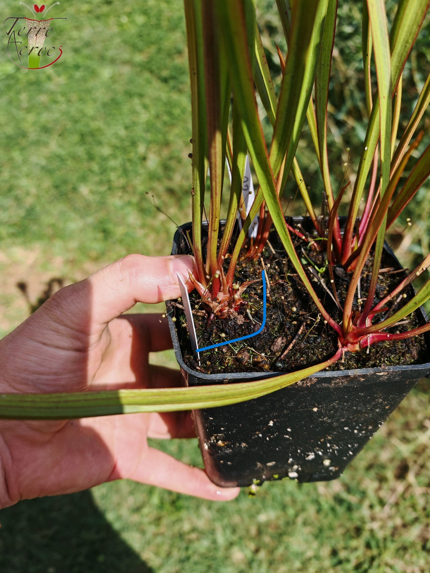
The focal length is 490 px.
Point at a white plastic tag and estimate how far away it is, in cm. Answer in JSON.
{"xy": [188, 315], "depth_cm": 23.3}
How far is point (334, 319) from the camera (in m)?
0.26
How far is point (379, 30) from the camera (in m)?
0.18
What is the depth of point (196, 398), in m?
0.19
